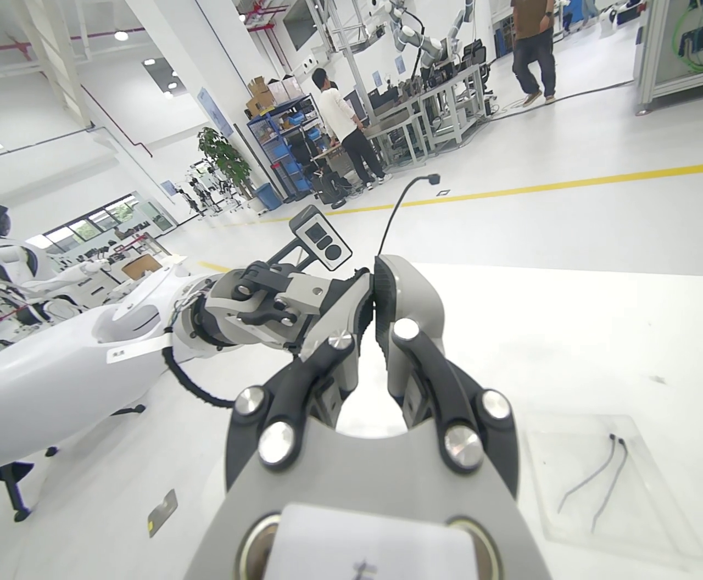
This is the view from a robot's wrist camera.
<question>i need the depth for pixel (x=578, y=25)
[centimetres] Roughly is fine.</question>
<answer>I'd estimate 467 centimetres.</answer>
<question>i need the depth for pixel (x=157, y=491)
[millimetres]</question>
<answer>About 1262 millimetres from the camera.</answer>
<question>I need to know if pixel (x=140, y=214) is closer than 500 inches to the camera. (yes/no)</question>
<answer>Yes</answer>
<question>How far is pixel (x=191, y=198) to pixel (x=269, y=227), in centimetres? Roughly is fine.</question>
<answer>Roughly 350 centimetres in a straight line.</answer>
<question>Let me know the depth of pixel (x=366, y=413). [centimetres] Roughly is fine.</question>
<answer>About 38 centimetres.</answer>
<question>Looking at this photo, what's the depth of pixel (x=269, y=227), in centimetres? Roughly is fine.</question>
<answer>Roughly 430 centimetres from the viewpoint.</answer>
